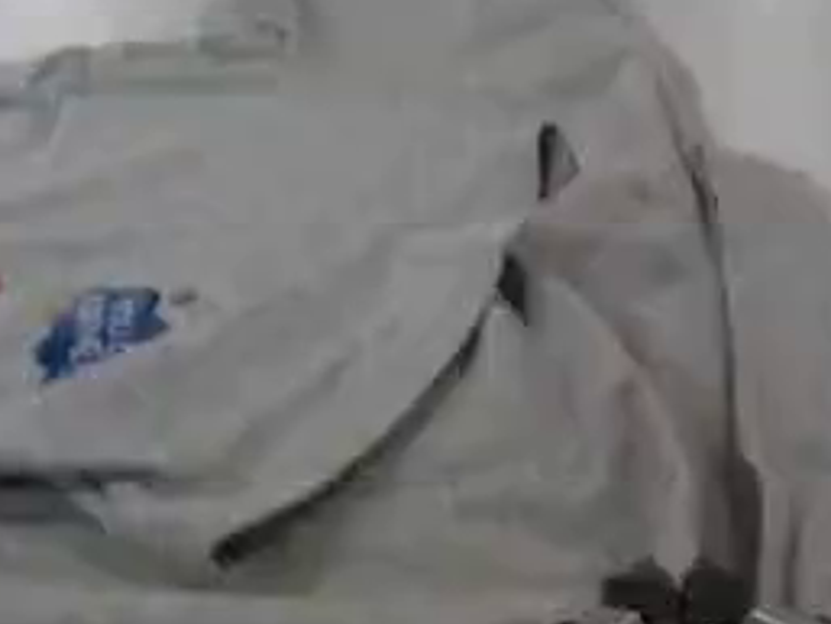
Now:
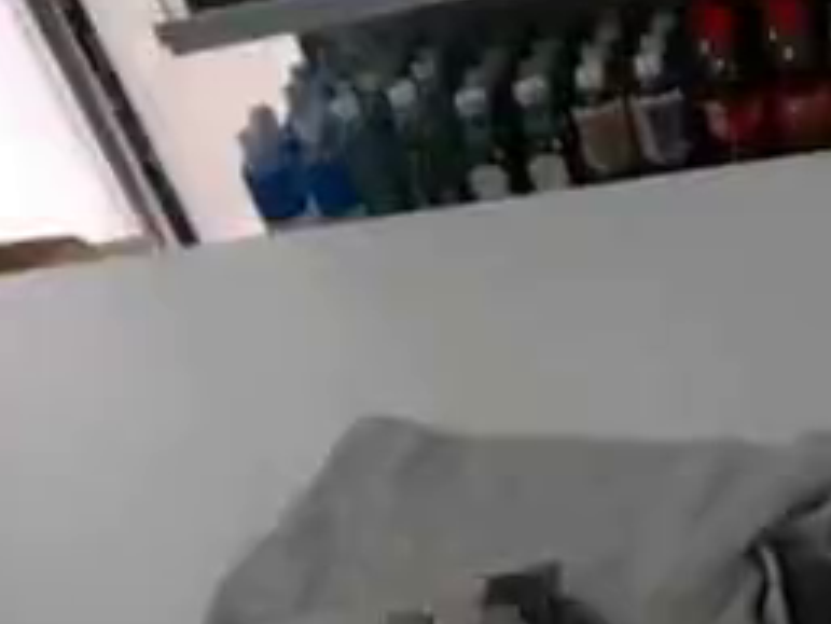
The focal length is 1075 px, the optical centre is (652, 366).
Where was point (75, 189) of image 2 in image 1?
out of view
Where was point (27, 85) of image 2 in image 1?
out of view
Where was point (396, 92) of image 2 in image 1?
out of view
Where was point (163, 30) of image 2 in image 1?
out of view
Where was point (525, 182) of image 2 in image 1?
out of view
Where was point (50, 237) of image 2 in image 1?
out of view
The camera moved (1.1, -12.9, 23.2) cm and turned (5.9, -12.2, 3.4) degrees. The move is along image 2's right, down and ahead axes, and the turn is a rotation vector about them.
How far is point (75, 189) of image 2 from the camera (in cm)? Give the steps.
Same point in image 1: out of view, so can't triangulate
Estimated depth ≈ 219.7 cm
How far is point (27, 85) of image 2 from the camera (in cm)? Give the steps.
Same point in image 1: out of view, so can't triangulate
Estimated depth ≈ 206.6 cm
